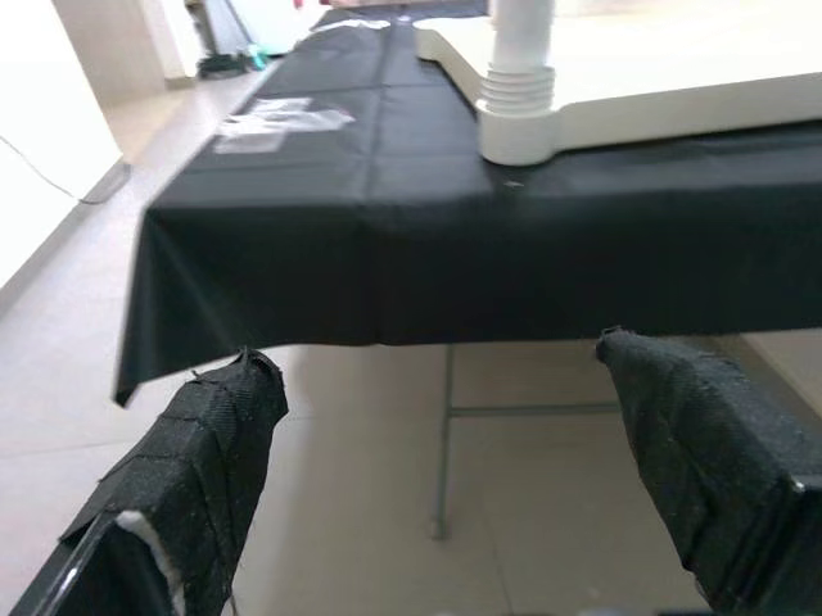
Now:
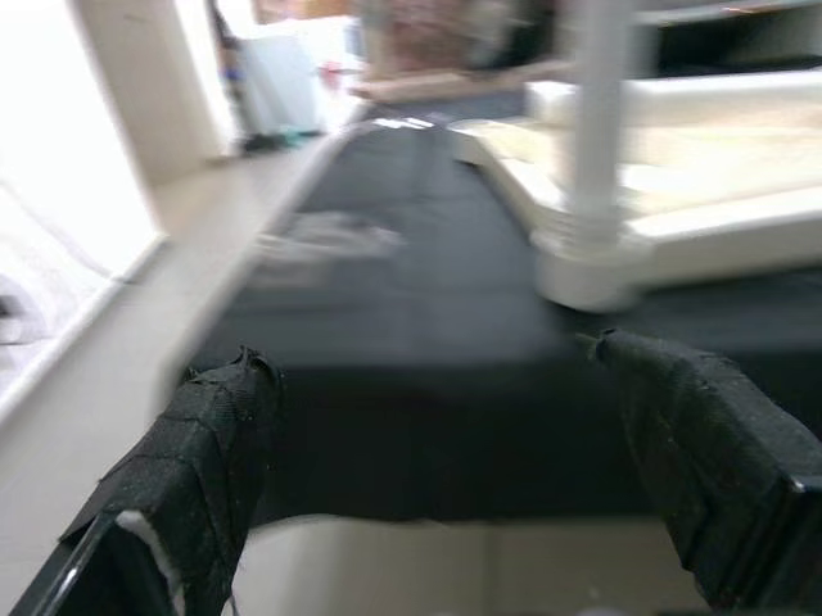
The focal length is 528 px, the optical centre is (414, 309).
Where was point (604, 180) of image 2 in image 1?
[535, 42]
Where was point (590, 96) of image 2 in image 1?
out of view
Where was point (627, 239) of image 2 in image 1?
[551, 99]
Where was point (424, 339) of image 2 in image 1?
[372, 186]
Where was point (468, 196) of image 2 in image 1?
[422, 85]
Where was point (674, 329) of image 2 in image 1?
[586, 175]
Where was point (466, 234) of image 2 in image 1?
[418, 113]
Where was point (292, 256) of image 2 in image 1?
[254, 130]
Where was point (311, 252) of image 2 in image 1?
[272, 127]
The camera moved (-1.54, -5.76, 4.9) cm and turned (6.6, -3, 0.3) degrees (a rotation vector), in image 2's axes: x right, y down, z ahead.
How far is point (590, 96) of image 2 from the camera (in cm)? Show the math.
In image 1: out of view, so can't triangulate
Depth ≈ 26.5 cm
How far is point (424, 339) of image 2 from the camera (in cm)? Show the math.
In image 1: (372, 186)
Lens distortion: small
Corrected for the turn = (372, 186) rotated by (-6.6, 3, -0.3) degrees = (400, 249)
Parallax in y = 249 − 339 = -90 px
Pixels from centre = 249 − 309 = -60 px
Depth = (focal length × move down − pixels from centre × move ahead) / parallax = (528 × (-5.76) − (-60) × 4.9) / (-90) = (-3041.28 − (-294)) / (-90) = -2747.28 / (-90) = 30.5 cm
